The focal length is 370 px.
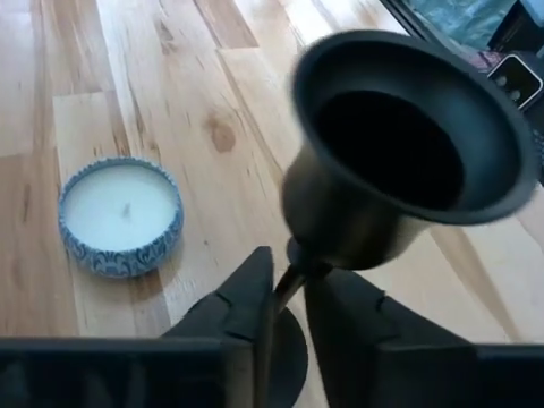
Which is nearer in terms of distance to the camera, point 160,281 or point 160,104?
point 160,281

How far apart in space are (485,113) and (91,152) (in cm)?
23.2

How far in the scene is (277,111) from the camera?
0.30 meters

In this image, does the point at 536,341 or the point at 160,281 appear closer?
the point at 160,281

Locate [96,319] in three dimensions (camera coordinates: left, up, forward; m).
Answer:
(0.090, -0.059, 0.182)

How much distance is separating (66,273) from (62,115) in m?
0.12

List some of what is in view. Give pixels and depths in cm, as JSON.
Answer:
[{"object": "candlestick holder", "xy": [400, 159], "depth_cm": 8.0}]

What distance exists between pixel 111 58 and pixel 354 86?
28.0cm

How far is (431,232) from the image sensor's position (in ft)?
0.87

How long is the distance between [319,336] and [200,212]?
0.15 meters

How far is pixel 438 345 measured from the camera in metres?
0.06

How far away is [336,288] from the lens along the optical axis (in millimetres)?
79

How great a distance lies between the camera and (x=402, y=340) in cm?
5.9

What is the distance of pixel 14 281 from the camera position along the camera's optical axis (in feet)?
0.60

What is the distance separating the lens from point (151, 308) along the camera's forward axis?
0.19m

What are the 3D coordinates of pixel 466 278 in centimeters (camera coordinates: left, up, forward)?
(-13.0, -5.0, 25.0)

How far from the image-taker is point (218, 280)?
0.686 ft

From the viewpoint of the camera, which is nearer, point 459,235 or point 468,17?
point 459,235
